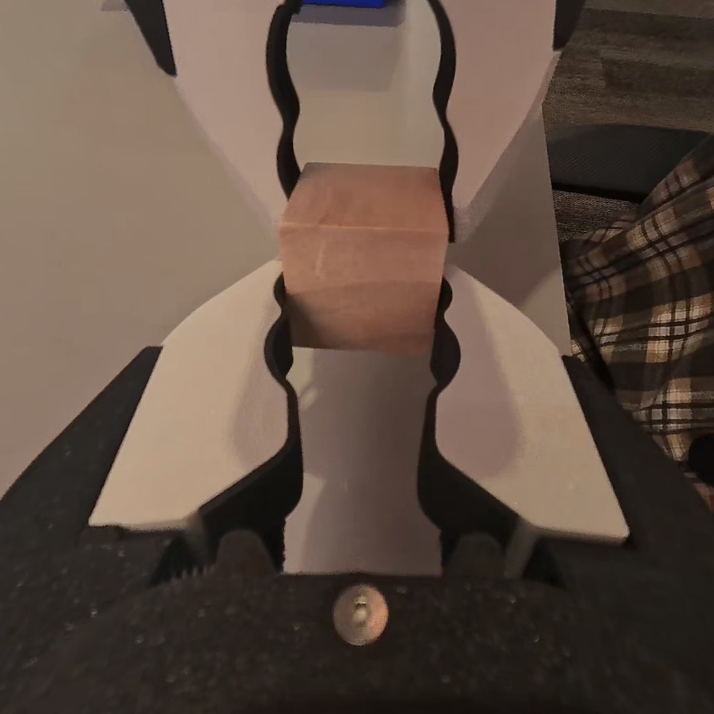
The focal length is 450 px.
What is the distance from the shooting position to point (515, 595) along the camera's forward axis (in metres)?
0.054

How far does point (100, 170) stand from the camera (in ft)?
1.104

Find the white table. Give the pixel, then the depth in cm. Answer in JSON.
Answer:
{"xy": [1, 229], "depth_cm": 31.7}

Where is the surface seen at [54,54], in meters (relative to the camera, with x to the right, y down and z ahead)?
(-0.274, -0.277, 0.384)

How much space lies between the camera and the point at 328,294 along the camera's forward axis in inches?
4.45

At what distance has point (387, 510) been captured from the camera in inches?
9.97

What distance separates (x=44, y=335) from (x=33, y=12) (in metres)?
0.361

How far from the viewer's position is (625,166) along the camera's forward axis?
0.394 m

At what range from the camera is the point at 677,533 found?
64 millimetres

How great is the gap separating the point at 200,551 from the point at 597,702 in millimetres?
50

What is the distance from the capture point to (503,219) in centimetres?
31.9

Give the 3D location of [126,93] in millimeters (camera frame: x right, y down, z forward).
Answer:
(-197, -229, 366)

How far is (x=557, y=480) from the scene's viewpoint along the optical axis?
0.230ft

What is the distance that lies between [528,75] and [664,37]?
2.080 metres

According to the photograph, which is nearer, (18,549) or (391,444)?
(18,549)

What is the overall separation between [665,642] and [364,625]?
3.4cm
